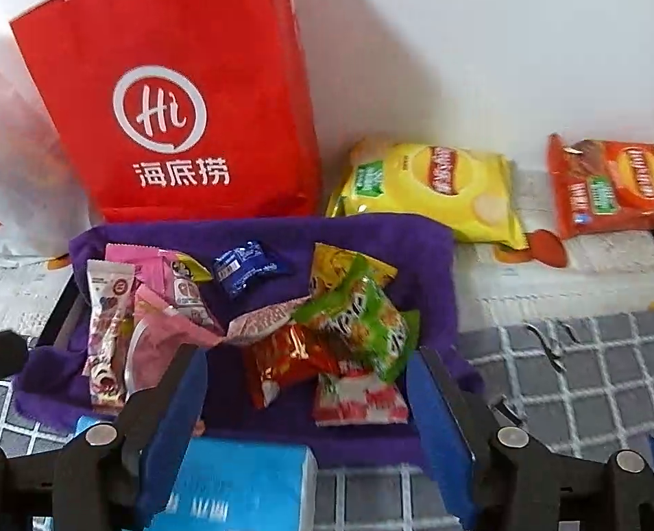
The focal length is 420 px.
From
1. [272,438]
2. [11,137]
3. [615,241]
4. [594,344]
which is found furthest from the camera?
[615,241]

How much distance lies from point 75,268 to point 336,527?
1.060 ft

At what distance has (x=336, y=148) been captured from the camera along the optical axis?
45.2 cm

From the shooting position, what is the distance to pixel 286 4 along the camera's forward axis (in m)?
0.272

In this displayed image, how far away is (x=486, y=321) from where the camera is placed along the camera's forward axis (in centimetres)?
32.6

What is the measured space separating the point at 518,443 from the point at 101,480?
0.261 feet

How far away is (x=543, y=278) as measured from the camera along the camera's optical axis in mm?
353

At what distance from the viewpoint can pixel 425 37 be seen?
1.165 feet

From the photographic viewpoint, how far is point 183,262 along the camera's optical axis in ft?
1.113

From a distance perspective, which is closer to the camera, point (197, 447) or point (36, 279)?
point (197, 447)

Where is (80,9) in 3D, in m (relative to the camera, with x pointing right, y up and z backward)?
(-0.181, 0.188, -0.229)

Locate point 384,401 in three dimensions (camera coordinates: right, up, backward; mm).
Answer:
(39, -91, -271)

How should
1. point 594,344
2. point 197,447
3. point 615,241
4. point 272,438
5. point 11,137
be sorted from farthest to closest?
point 615,241 → point 11,137 → point 594,344 → point 272,438 → point 197,447

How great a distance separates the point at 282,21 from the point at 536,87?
0.932 ft

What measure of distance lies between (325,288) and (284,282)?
7.1cm

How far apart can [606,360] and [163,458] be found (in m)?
0.332

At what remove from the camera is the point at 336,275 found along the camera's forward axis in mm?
292

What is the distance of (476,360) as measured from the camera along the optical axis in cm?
29.9

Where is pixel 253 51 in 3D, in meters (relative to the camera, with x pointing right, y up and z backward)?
(-0.050, 0.148, -0.262)

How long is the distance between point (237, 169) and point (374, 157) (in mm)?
141

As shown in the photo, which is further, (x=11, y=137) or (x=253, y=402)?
(x=11, y=137)

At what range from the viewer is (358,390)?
274 millimetres

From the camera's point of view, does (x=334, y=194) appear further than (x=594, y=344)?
Yes
